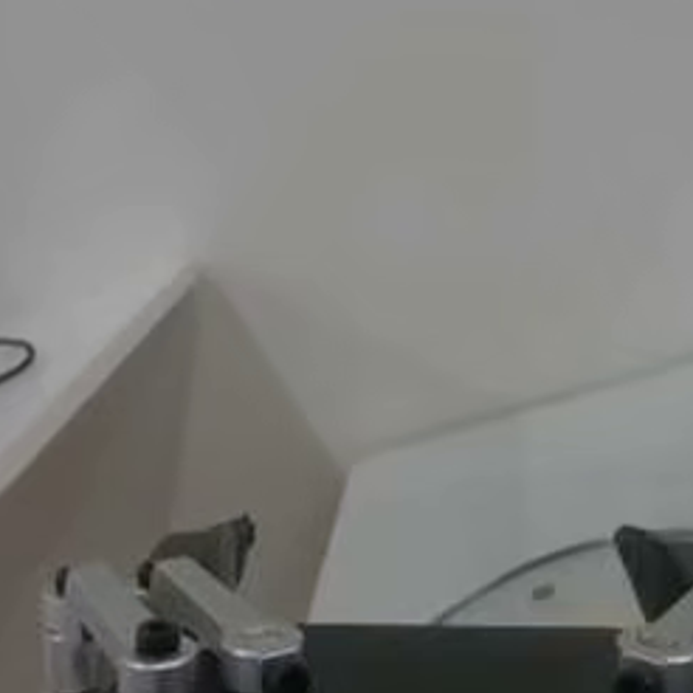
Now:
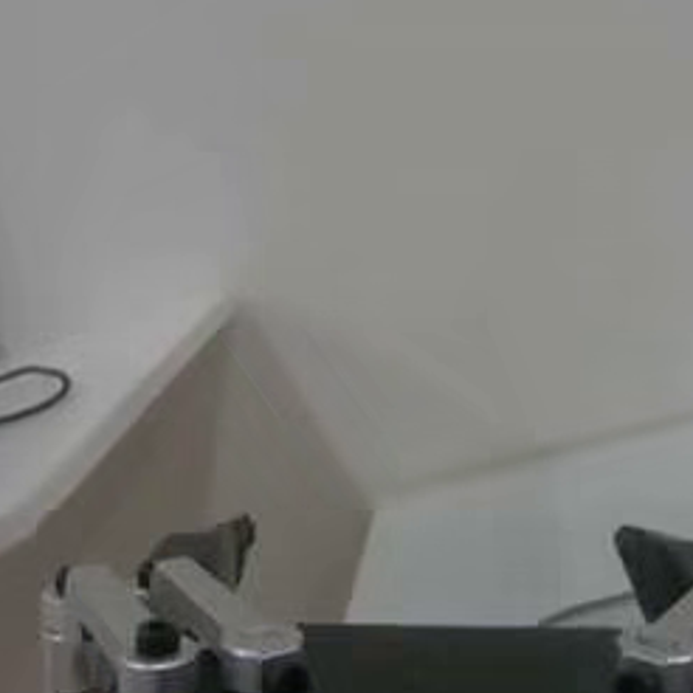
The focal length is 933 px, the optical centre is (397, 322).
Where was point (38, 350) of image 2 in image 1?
[1, 322]
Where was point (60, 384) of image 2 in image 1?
[25, 354]
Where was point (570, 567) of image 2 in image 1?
[537, 523]
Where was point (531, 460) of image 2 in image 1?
[500, 417]
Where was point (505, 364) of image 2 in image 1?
[472, 322]
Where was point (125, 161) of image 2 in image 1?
[84, 130]
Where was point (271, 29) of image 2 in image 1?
out of view
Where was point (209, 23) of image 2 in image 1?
out of view
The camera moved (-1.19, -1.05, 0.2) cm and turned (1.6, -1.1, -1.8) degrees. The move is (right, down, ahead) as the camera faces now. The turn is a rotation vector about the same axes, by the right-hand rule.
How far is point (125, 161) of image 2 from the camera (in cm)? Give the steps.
Match in image 1: (84, 130)
Lens distortion: small
Without the rotation = (84, 130) rotated by (-1.6, 1.1, 1.8) degrees = (111, 149)
Shift in x = 111 − 125 = -14 px
Pixels from centre = 111 − 397 = -286 px
Depth = (focal length × move right − pixels from centre × move ahead) / shift = (933 × (-1.19) − (-286) × 0.2) / (-14) = (-1110.27 − (-57.2)) / (-14) = -1053.07 / (-14) = 75.2 cm
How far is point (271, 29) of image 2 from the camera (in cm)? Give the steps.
Match in image 1: out of view, so can't triangulate
Depth ≈ 69.1 cm
